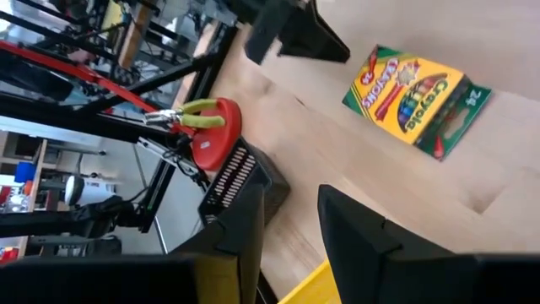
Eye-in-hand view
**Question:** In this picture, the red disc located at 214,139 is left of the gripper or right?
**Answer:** left

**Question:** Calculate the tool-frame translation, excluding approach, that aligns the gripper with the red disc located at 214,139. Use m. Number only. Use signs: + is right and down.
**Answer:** [-0.11, 0.11]

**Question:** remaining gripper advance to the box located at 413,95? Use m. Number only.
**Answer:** 0.15

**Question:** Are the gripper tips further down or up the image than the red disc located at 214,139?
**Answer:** down

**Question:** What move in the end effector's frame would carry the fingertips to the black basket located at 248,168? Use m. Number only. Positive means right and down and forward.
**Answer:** [-0.04, 0.12, 0.30]

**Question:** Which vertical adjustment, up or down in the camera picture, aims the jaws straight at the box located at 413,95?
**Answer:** up

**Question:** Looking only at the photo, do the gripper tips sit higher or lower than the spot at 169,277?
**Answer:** higher

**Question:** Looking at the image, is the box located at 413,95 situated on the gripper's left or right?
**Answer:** right

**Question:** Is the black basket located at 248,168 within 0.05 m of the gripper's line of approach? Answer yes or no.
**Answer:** no

